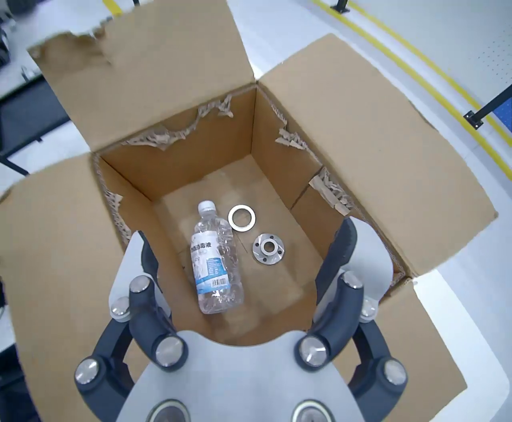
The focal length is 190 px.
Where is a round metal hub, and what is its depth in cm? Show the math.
Pixel: (267, 246)
Edge pixels: (252, 249), (284, 249)
Size in the image = 284 - 252 = 32 px
Real size ≈ 5.6 cm
Distance = focal length × real size / size in the image = 190 × 5.6 / 32 = 33.2 cm
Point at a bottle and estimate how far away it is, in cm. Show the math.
Pixel: (219, 287)
Edge pixels: (204, 200), (223, 311)
Size in the image = √((223 - 204)² + (311 - 200)²) = 113 px
Real size ≈ 17.1 cm
Distance = focal length × real size / size in the image = 190 × 17.1 / 113 = 28.8 cm
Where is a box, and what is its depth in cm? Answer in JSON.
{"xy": [319, 142], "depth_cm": 22.1}
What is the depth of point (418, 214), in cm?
19.4
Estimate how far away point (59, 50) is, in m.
0.175
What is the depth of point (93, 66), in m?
0.190
